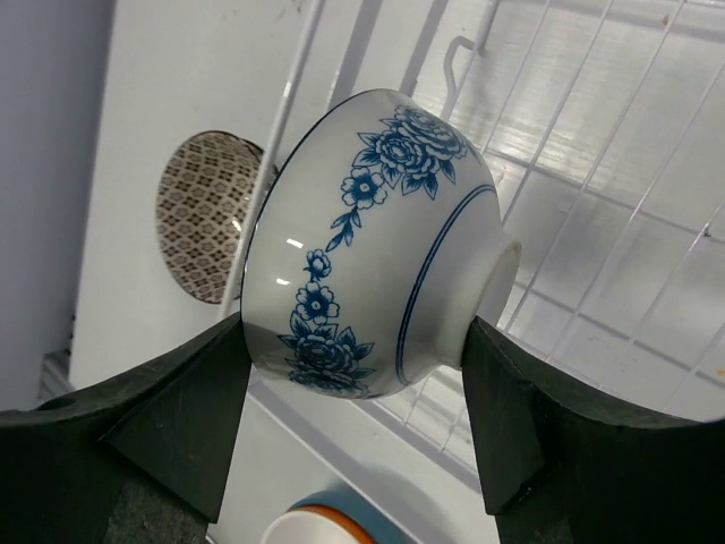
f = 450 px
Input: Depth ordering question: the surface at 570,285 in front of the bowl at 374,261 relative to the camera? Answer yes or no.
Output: no
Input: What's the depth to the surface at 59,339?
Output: 63.2 centimetres
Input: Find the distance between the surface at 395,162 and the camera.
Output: 12.0 centimetres
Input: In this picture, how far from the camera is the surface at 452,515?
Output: 31.7 centimetres
